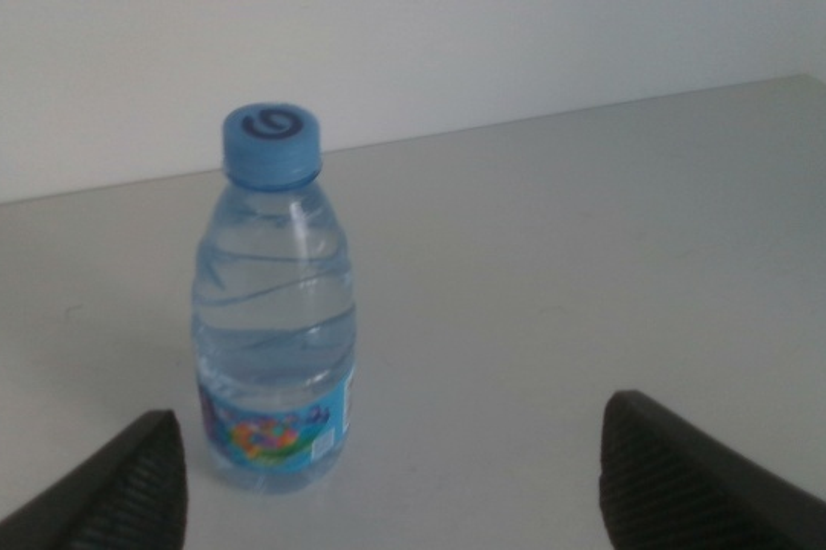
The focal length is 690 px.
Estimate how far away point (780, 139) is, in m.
0.62
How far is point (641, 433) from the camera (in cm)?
10.2
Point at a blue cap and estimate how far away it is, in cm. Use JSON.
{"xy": [271, 130], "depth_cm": 22.1}
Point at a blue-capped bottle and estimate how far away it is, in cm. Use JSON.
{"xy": [271, 291], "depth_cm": 24.1}
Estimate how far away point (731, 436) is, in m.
0.35
